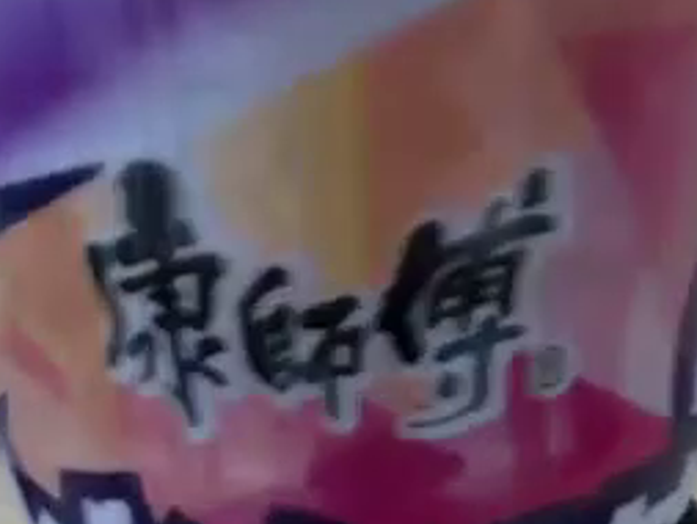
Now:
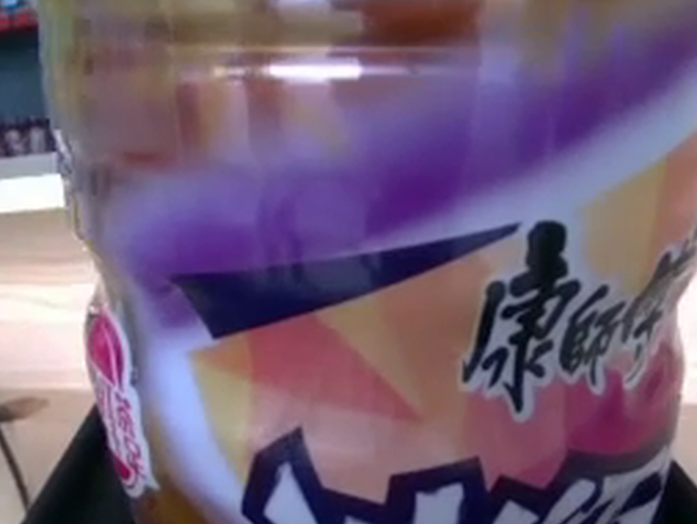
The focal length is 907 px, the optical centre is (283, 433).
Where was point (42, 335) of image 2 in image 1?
out of view
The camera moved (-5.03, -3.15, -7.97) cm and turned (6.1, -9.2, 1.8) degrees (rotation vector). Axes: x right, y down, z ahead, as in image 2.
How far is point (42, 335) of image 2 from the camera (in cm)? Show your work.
In image 1: out of view, so can't triangulate
Depth ≈ 71.9 cm
